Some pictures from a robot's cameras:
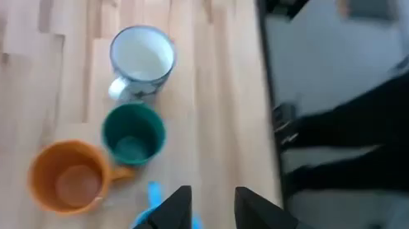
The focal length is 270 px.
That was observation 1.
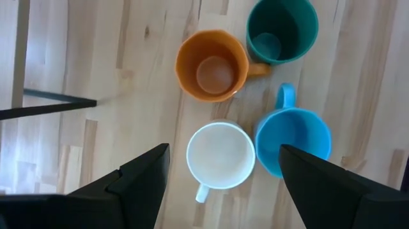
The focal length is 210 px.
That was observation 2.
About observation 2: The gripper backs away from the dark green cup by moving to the left.
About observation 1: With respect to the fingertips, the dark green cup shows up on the left side of the frame.
